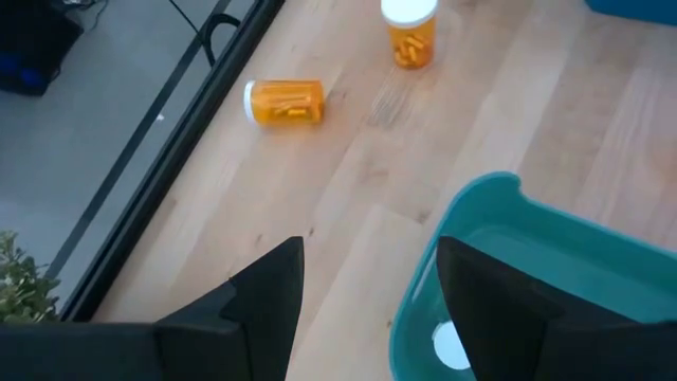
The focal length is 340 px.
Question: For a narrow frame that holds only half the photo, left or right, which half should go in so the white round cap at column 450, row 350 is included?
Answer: right

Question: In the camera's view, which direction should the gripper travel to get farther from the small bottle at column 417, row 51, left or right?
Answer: left

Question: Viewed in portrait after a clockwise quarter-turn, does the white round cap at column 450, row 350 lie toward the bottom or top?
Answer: bottom

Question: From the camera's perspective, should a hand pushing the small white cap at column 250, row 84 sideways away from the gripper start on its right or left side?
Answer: right

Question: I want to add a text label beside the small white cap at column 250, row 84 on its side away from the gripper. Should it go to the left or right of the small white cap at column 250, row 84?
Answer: left

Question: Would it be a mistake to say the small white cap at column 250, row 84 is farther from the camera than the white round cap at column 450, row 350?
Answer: no

